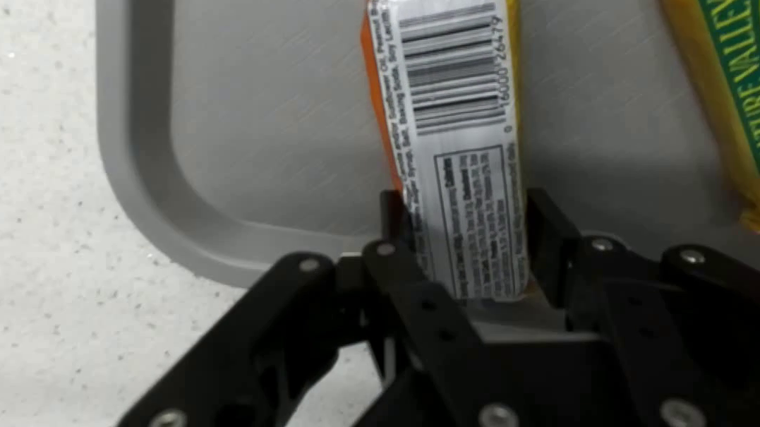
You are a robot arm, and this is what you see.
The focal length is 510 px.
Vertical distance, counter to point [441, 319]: 111 mm.
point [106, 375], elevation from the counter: 0 mm.
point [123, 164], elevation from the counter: 17 mm.
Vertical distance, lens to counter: 191 mm.
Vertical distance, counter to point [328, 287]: 86 mm.
